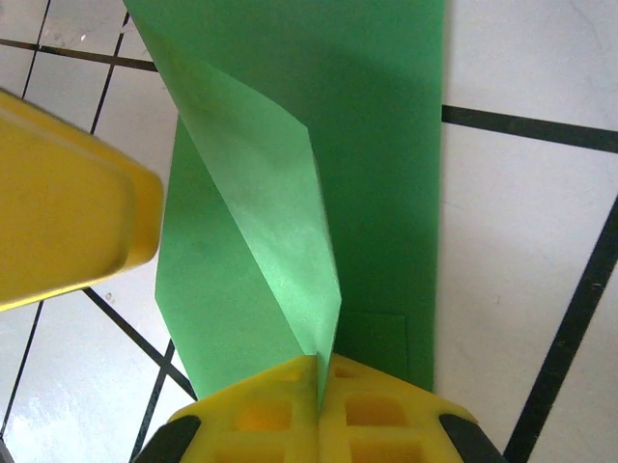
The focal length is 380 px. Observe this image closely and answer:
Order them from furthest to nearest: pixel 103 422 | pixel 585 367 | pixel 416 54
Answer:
pixel 103 422 → pixel 416 54 → pixel 585 367

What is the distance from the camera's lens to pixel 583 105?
0.07 m

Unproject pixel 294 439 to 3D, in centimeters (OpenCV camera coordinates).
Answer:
(-0.2, 3.1, 5.7)

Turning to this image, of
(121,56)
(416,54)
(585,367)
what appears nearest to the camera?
(585,367)

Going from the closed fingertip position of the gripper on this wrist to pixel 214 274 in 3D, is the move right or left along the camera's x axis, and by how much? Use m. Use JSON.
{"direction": "left", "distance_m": 0.032}

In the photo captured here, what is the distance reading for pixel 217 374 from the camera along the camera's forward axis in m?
0.12

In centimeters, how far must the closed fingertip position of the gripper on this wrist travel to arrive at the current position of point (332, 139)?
6.1

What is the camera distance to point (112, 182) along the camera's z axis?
5.2 cm

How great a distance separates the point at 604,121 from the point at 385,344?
0.06 meters

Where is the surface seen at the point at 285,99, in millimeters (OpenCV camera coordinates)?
(-7, -40, 113)

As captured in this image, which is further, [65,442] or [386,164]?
[65,442]

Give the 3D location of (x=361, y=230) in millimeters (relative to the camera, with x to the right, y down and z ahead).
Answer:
(13, -1, 94)

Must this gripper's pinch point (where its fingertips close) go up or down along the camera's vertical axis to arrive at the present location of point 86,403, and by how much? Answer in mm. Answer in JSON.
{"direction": "down", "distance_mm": 35}

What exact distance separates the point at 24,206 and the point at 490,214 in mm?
80

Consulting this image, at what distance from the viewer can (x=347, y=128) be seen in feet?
0.33

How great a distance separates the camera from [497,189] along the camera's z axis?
80 mm

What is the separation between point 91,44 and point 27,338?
153 millimetres

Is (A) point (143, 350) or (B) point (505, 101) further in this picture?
(A) point (143, 350)

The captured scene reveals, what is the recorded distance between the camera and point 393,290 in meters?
0.09

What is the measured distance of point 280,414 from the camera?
71 millimetres

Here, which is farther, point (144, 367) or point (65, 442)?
point (65, 442)

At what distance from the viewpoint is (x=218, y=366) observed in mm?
115

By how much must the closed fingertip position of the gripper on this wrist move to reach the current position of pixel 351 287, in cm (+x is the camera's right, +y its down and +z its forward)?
(0.9, -2.2, 0.1)

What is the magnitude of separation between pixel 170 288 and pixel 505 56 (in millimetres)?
118

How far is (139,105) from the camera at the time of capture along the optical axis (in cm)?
16.0

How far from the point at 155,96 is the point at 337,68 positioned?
87mm

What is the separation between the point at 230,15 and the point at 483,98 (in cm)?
9.3
